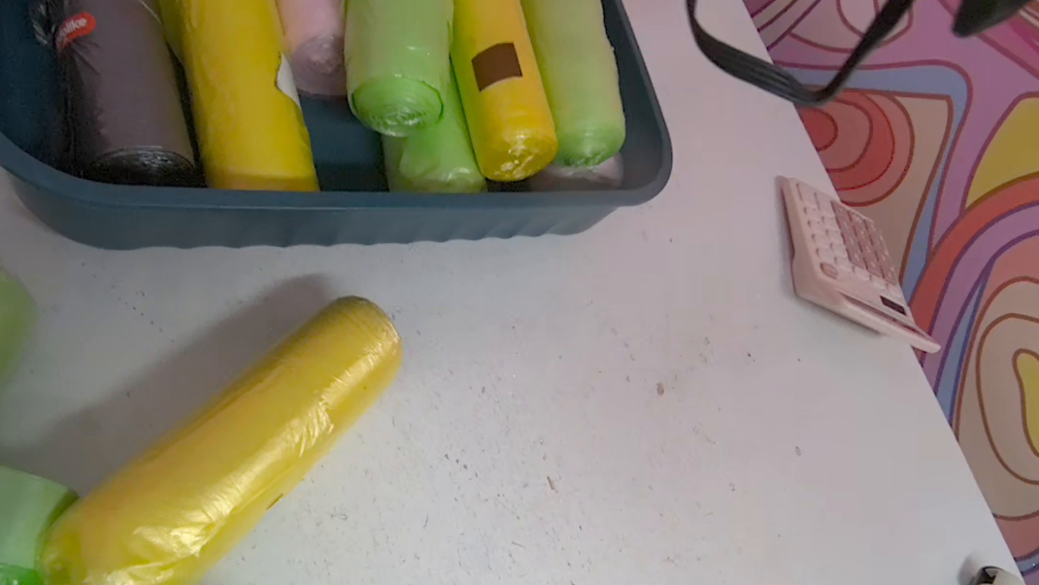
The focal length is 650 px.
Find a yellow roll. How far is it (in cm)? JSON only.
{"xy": [222, 25], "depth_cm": 30.9}
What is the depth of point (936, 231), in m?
0.61
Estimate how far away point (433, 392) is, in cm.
34.9
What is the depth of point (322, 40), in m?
0.33
